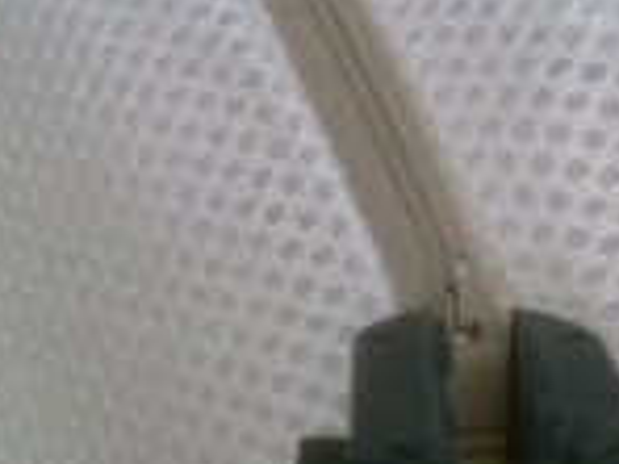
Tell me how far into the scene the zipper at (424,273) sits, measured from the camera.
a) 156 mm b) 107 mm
b)
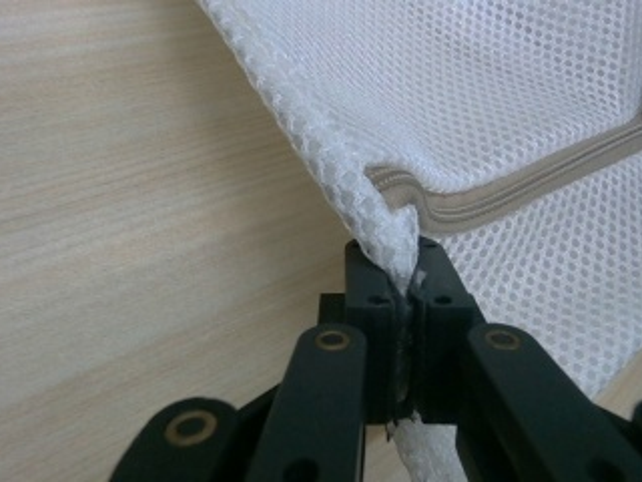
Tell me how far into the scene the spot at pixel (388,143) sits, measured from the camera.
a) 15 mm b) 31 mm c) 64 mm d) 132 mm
d)
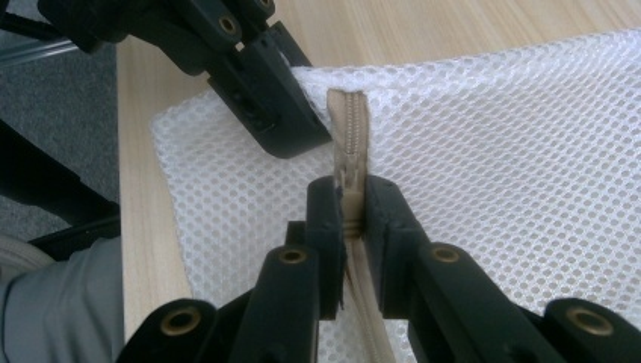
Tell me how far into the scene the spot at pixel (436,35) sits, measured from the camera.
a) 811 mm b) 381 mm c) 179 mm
c)
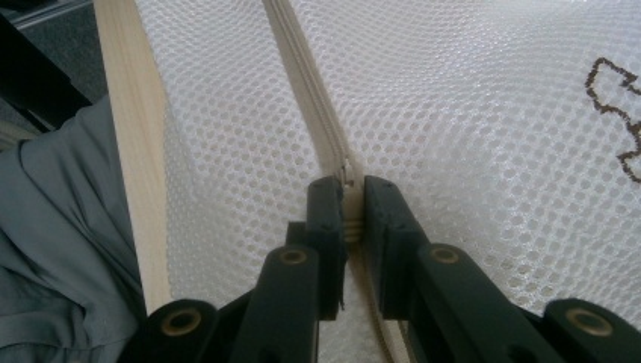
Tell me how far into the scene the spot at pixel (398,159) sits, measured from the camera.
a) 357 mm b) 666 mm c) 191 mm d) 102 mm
d)
